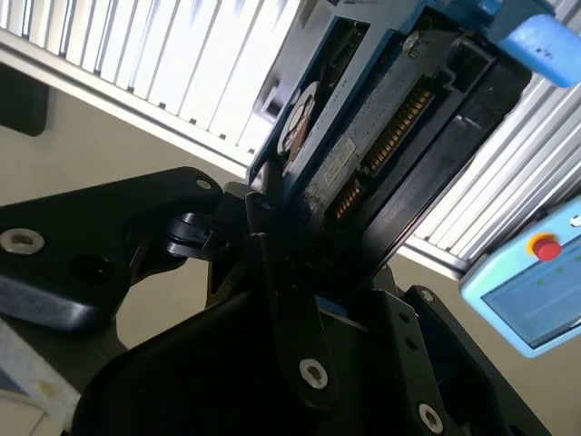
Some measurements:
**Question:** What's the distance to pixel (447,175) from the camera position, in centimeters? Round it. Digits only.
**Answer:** 9

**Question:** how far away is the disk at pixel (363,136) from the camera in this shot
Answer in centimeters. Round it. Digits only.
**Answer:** 11

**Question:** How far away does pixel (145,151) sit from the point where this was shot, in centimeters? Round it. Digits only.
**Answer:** 134

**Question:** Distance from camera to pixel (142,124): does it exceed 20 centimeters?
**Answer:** yes

